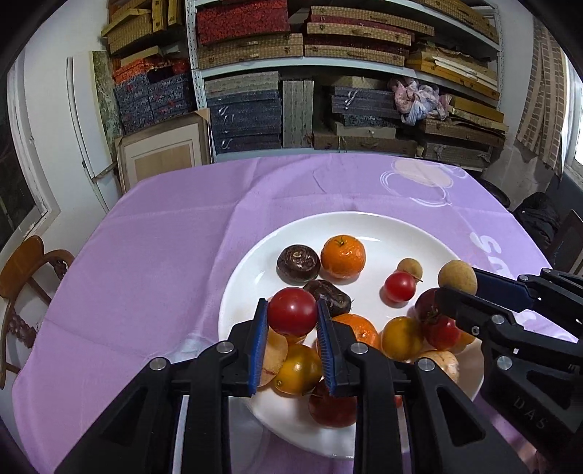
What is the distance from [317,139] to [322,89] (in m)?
0.32

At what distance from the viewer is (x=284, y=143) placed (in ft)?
3.83

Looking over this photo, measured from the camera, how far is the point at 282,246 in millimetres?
245

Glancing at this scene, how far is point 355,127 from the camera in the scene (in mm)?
1053

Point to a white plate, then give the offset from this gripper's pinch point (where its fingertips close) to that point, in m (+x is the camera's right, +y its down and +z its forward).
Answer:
(412, 233), offset (0.146, -0.053, 0.116)

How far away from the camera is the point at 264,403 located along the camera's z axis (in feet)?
0.43

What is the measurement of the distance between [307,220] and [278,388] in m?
0.19

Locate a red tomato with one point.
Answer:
(292,311)

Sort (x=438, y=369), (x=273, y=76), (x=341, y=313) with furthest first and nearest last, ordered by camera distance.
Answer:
(x=273, y=76)
(x=341, y=313)
(x=438, y=369)

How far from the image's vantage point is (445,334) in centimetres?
13.2

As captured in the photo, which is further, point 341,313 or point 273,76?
point 273,76

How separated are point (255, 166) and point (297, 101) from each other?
31.29 inches

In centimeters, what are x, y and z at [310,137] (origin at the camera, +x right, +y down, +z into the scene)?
(9.7, -62.4, 114.6)

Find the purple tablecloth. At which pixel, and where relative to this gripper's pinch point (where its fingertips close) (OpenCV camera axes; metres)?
[153,255], offset (-0.208, -0.024, 0.158)

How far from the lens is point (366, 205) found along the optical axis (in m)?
0.35

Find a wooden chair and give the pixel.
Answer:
(26, 263)

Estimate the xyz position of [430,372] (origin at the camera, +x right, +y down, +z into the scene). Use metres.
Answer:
(0.049, 0.045, 0.060)

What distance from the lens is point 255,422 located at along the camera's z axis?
140 mm

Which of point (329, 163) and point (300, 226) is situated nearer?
point (300, 226)

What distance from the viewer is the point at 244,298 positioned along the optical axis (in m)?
0.20

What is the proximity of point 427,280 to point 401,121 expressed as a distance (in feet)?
3.92

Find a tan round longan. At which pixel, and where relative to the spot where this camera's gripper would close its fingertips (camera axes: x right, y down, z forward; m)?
[457, 278], offset (0.099, -0.017, -0.024)
